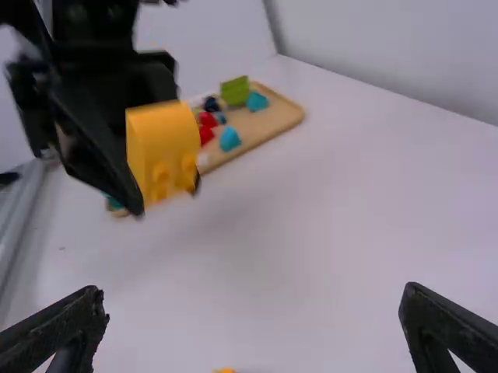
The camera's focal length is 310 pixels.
For the fingertips to meet the yellow block, what sideways, vertical and forward/back shift is required? Reply in plain English.
Answer: Shift 0.043 metres to the left, 0.033 metres up and 0.070 metres forward.
